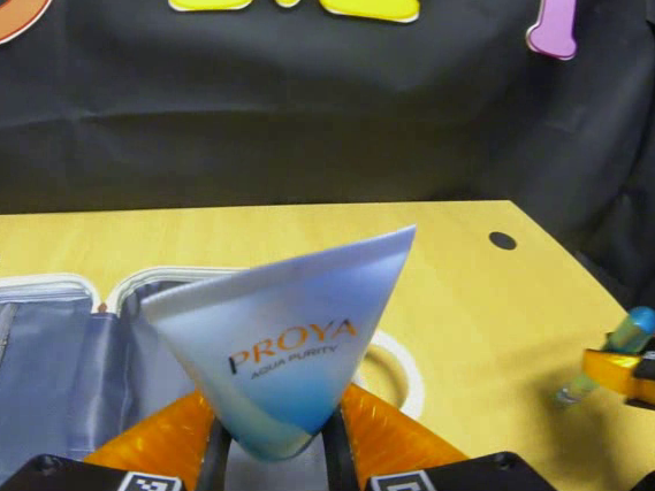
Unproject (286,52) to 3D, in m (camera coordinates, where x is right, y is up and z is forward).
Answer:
(-0.046, 0.276, 0.397)

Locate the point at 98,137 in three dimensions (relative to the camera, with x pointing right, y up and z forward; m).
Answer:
(-0.308, 0.166, 0.403)

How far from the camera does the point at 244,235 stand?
492 mm

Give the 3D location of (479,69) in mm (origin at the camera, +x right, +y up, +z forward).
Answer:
(241, 297, 462)

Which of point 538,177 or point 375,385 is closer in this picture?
point 375,385

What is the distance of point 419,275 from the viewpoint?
46.6 centimetres

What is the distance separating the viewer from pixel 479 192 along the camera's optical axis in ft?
2.01

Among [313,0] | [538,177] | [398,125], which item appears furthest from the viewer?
[538,177]

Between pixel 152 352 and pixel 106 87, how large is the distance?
0.37 m

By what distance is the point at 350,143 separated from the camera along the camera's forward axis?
499 millimetres

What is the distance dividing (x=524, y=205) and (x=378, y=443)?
27.15 inches

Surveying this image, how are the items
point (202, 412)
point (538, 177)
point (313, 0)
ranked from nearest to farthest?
point (202, 412), point (313, 0), point (538, 177)

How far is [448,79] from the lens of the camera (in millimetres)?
464

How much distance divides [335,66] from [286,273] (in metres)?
0.45

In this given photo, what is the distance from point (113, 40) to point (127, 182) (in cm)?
23.1

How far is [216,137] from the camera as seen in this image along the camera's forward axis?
450mm

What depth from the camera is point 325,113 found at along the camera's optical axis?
0.46m

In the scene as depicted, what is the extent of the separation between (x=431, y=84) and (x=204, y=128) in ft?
1.08

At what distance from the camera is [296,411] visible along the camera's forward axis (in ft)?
0.31

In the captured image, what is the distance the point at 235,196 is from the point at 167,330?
47.3 cm

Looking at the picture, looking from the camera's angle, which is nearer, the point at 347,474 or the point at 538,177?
the point at 347,474

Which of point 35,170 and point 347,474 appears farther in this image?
point 35,170

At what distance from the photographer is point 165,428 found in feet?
0.31
